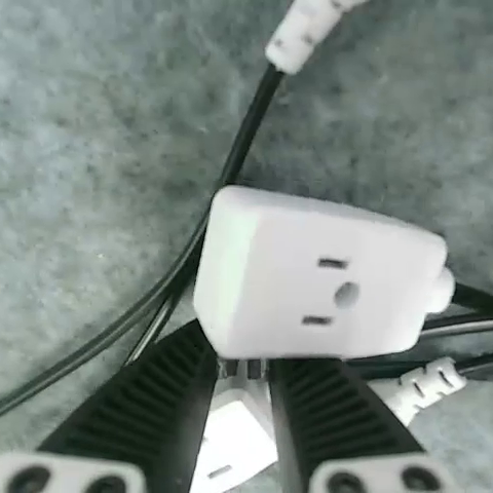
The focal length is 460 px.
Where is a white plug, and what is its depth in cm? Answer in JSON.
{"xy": [304, 276], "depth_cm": 9.0}
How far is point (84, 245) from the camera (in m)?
0.113
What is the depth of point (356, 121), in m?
0.099
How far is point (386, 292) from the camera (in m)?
0.097
